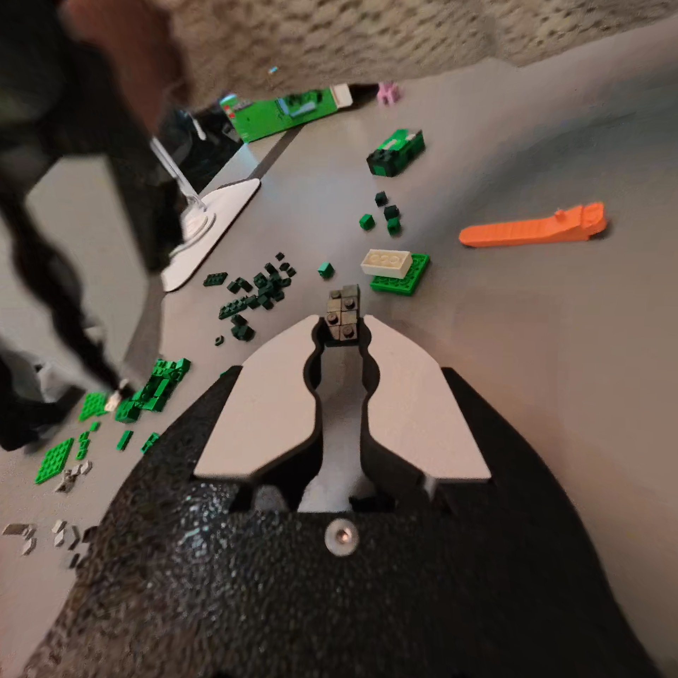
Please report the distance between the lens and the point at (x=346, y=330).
Somewhere near 0.131m.
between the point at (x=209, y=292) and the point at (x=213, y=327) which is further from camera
the point at (x=209, y=292)
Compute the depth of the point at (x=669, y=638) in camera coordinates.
Maybe 0.083m.
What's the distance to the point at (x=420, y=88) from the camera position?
The point at (x=420, y=88) sits about 0.365m away.
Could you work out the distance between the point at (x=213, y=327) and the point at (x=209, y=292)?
0.065m
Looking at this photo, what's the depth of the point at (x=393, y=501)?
Approximately 0.133m.
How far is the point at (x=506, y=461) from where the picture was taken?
Roughly 0.066m.
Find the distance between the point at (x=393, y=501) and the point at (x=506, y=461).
I get 0.082m.
